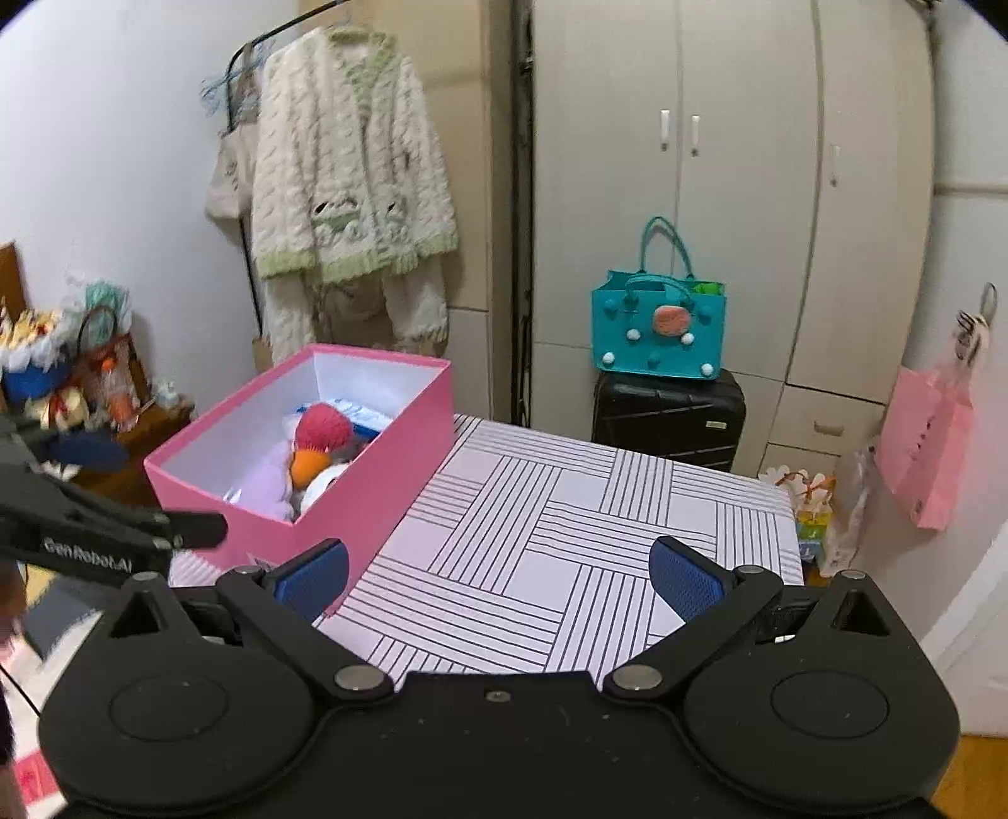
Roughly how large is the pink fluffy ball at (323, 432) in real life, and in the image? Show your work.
Real size: about 5.0 cm
Edges: (322, 451), (326, 404)
Size in pixels = sqrt((326 - 322)^2 + (451 - 404)^2) = 47 px
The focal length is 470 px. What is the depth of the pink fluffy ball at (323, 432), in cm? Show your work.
Depth = focal length * real size / size in pixels = 470 * 5.0 / 47 = 50.0 cm
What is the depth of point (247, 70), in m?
0.925
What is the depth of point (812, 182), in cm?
79.4
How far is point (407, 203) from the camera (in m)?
1.116
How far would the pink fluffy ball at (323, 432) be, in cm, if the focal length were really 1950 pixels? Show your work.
Depth = focal length * real size / size in pixels = 1950 * 5.0 / 47 = 207.4 cm
